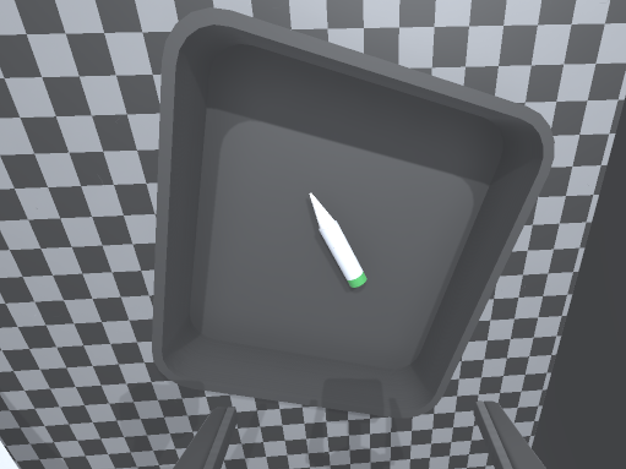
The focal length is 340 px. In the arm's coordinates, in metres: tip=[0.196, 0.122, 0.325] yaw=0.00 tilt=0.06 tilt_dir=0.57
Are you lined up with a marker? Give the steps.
Marker: at (338, 245)
Where the gripper would land: (338, 199)
Gap right in the image ≈ -0.001 m
Gap up in the image ≈ -0.037 m
Image right, in the arm's axes = (cos(yaw), sin(yaw)) = (cos(0.00), sin(0.00)) = (1.000, 0.000)
Image up, in the arm's axes = (-sin(yaw), cos(yaw)) = (0.000, 1.000)
Move = gap right · image right + gap up · image up = -0.001 · (1.000, 0.000) + (-0.037) · (0.000, 1.000) = (-0.001, -0.037) m
Goal = tip + move = (0.196, 0.122) + (-0.001, -0.037) = (0.195, 0.085) m
Distance to move = √((-0.001)² + (-0.037)²) = 0.037 m
Lined up (within 0.02 m)? 0.037 ≥ 0.02, so no
